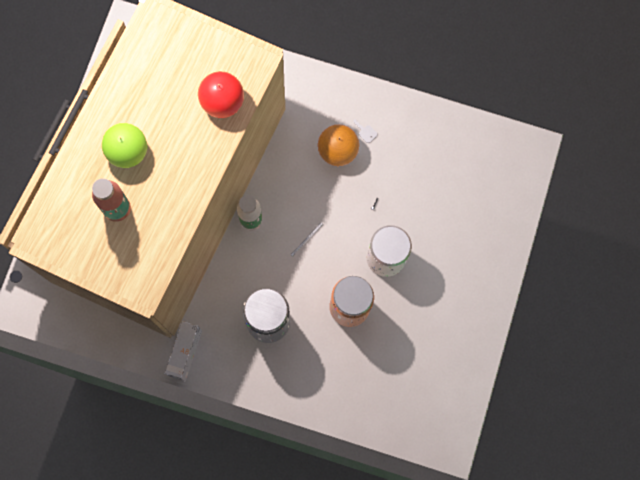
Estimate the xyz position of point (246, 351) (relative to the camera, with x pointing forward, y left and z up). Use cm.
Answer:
(183.2, 13.4, -20.3)

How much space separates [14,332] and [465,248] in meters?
0.84

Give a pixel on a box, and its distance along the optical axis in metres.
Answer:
[183, 351], 1.760 metres

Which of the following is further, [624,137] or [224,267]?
[624,137]

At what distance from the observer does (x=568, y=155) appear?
2.82m

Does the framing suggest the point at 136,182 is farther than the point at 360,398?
No

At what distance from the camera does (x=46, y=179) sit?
162.7cm

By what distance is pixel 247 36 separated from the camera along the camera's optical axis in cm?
167.1

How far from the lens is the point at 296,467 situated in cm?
262.3

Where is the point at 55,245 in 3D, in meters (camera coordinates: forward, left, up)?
(1.590, 0.417, -0.009)

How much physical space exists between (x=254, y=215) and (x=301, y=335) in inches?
9.40

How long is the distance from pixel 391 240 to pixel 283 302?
0.23 m

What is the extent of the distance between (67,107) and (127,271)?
424 millimetres

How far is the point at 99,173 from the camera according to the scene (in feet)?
5.30

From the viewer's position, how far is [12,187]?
2766 millimetres

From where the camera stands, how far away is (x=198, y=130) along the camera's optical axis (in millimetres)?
1635

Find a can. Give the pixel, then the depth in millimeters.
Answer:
(388, 250), 1765 millimeters

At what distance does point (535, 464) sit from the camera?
263.7cm

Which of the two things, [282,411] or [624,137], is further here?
[624,137]
